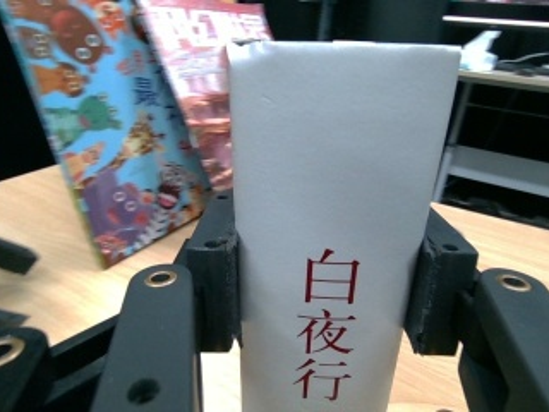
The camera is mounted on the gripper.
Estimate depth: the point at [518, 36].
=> 159 centimetres
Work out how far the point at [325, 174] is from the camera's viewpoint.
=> 7 centimetres
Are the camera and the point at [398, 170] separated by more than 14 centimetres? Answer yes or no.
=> No
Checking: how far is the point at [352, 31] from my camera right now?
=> 189 centimetres
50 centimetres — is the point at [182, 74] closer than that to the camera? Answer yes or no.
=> Yes
